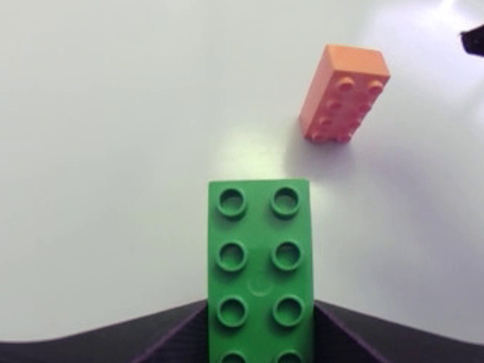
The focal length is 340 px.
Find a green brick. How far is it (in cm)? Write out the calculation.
Location: (260, 211)
Edges: (208, 282), (312, 282)
Apparent span = 312 - 208 = 104 px
Physical span: about 3.0 cm
Distance from the camera = focal length * physical span / apparent span = 340 * 3.0 / 104 = 9.8 cm
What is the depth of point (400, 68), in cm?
24.1
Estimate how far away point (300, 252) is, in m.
0.10
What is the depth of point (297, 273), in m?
0.10
